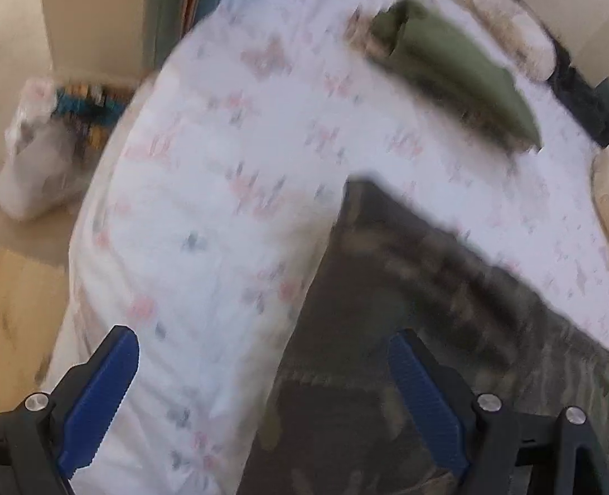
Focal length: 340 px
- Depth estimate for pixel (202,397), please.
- From the lens, pixel (202,397) is about 196 millimeters away.
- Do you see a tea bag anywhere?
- no
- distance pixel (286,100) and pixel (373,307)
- Pixel (286,100) and pixel (373,307) are 231 millimeters apart.
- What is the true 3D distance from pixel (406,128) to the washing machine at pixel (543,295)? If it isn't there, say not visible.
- not visible
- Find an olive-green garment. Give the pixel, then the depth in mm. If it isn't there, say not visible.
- (450,70), 374 millimeters
